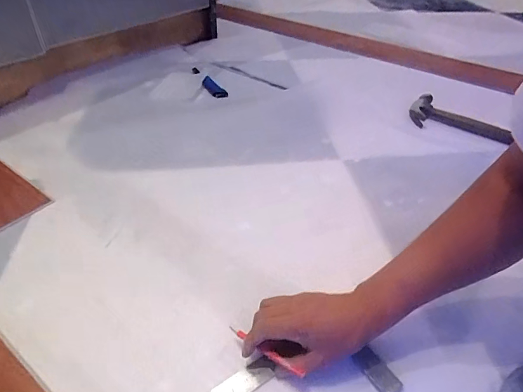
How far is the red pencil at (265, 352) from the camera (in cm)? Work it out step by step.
Edges: (231, 326), (303, 376)
True span across the view ≈ 10.3 cm
Span in the image = √((303 - 231)² + (376 - 326)²) = 88 px
Focal length ≈ 360 px
Distance = focal length · true span / span in the image = 360 · 10.3 / 88 = 42.1 cm
